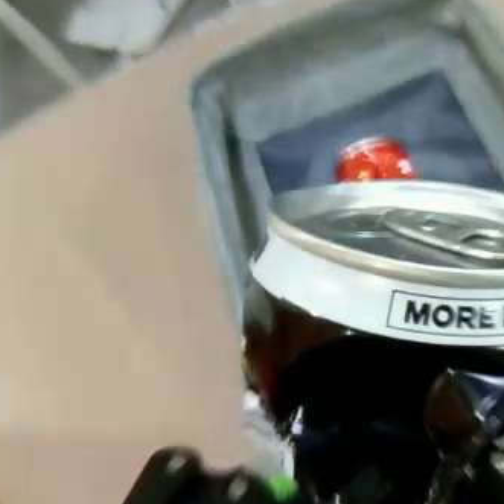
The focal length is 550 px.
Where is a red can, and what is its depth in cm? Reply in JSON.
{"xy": [378, 159], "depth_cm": 35.1}
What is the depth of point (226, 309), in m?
0.409
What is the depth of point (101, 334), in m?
0.432
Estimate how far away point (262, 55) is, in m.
0.390
